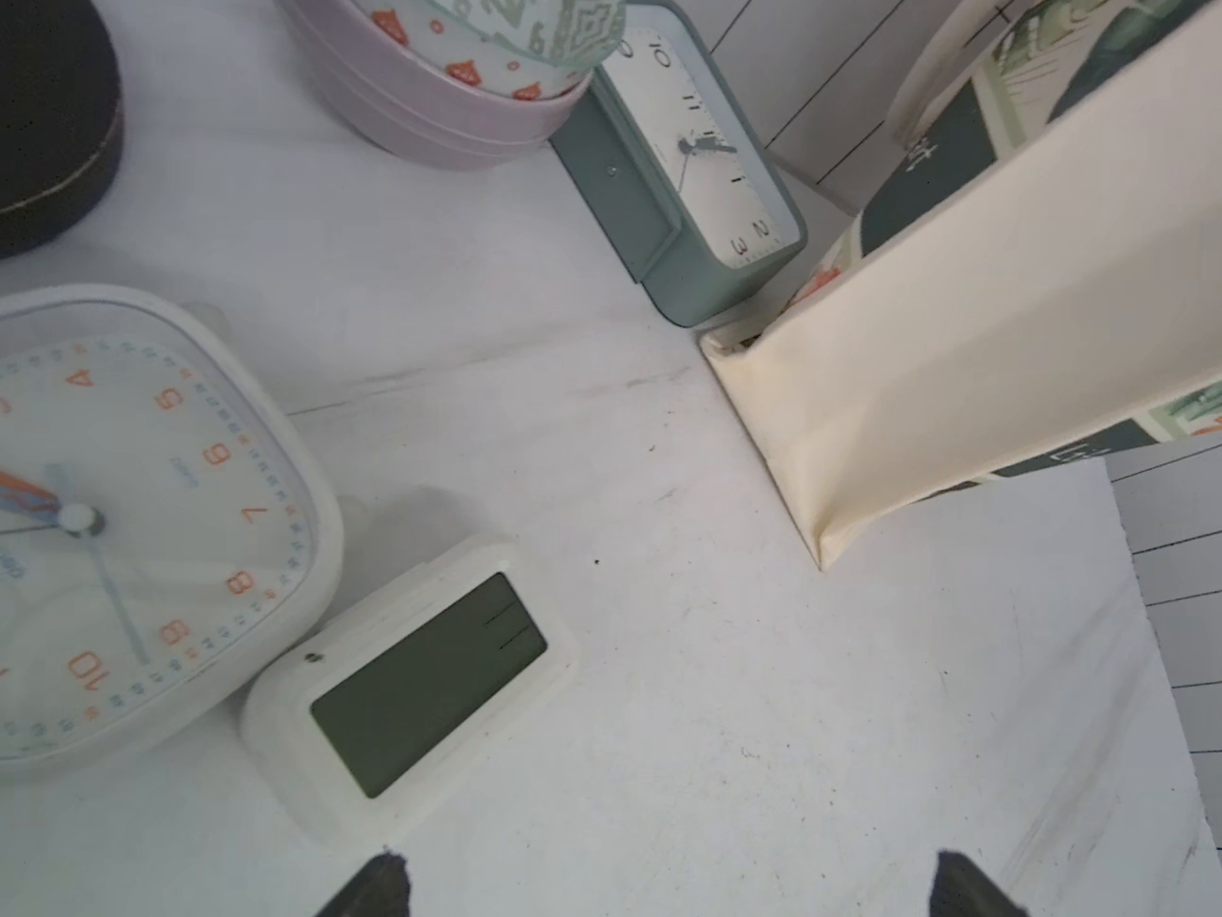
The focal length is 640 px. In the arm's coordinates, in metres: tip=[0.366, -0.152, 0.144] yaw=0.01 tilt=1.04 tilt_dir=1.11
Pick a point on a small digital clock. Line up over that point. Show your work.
Small digital clock: pixel (417, 681)
Going straight down, the gripper lands at: (390, 851)
Offset right in the picture ≈ -0.008 m (measured parallel to the ground, though from here the point appears right of the landing spot)
Offset up in the picture ≈ 0.041 m
Picture right, in the arm's axes = (cos(yaw), sin(yaw)) = (cos(0.01), sin(0.01)) = (1.000, 0.010)
Picture up, in the arm's axes = (-sin(yaw), cos(yaw)) = (-0.010, 1.000)
Move = offset right × picture right + offset up × picture up = -0.008 × (1.000, 0.010) + 0.041 × (-0.010, 1.000) = (-0.008, 0.041) m
Goal = tip + move = (0.366, -0.152) + (-0.008, 0.041) = (0.358, -0.111) m
Distance to move = √((-0.008)² + 0.041²) = 0.042 m
Lined up to begin with (within 0.02 m)? 0.042 ≥ 0.02, so no
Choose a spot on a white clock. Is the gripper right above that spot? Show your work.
White clock: pixel (18, 528)
Going straight down, the gripper lands at: (390, 851)
Offset right in the picture ≈ -0.096 m
Offset up in the picture ≈ 0.061 m
Picture right, in the arm's axes = (cos(yaw), sin(yaw)) = (cos(0.01), sin(0.01)) = (1.000, 0.010)
Picture up, in the arm's axes = (-sin(yaw), cos(yaw)) = (-0.010, 1.000)
Move = offset right × picture right + offset up × picture up = -0.096 × (1.000, 0.010) + 0.061 × (-0.010, 1.000) = (-0.097, 0.060) m
Goal = tip + move = (0.366, -0.152) + (-0.097, 0.060) = (0.269, -0.092) m
Distance to move = √((-0.097)² + 0.060²) = 0.114 m
Lined up (within 0.02 m)? 0.114 ≥ 0.02, so no
